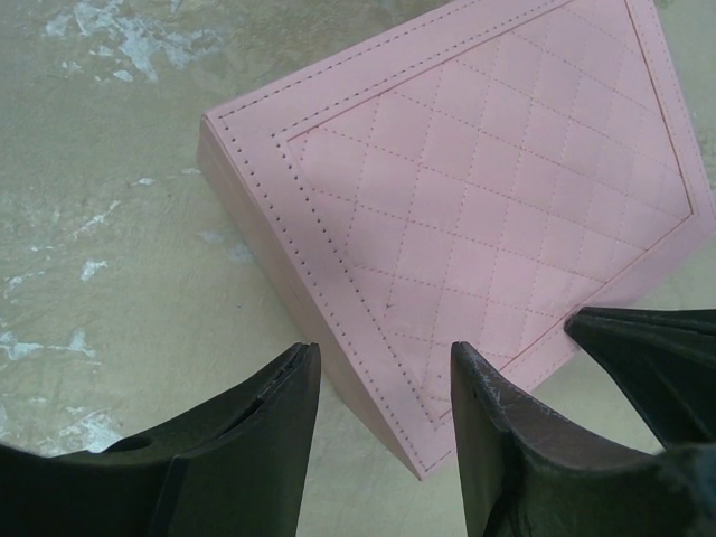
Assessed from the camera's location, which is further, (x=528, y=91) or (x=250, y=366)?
(x=250, y=366)

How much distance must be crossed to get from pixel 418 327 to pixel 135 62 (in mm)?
196

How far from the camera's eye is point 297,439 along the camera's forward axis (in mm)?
116

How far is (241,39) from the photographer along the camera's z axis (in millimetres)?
270

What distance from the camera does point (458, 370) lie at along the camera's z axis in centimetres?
12.4

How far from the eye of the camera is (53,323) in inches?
9.89

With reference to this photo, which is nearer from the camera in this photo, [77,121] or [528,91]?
[528,91]

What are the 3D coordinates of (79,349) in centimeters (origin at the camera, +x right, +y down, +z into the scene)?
(-13.9, 4.1, 25.6)

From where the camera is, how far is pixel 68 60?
24.6cm

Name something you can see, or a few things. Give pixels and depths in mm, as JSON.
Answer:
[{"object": "box", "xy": [487, 190], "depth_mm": 206}]

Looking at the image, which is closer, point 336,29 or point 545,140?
point 545,140

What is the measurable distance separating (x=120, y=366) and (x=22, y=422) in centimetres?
4.8

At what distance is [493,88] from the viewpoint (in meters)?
0.204

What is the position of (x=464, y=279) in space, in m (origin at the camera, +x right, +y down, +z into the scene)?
(0.047, 0.005, 0.205)

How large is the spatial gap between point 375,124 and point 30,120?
0.170 m

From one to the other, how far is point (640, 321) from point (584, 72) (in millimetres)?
121

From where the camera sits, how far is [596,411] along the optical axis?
14.60 inches

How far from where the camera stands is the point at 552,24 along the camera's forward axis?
8.35 inches
